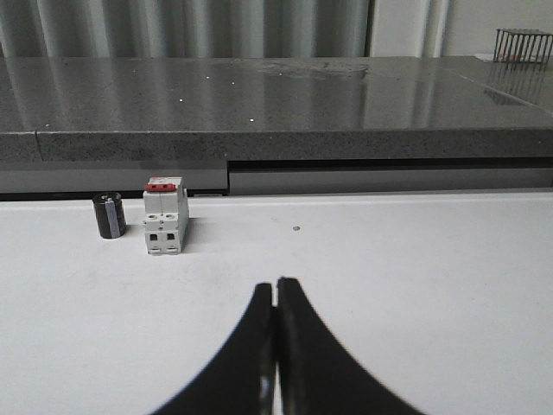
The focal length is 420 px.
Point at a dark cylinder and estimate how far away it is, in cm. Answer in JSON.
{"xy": [108, 205], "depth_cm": 47.4}
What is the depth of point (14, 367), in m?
0.33
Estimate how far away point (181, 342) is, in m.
0.35
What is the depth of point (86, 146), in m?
0.53
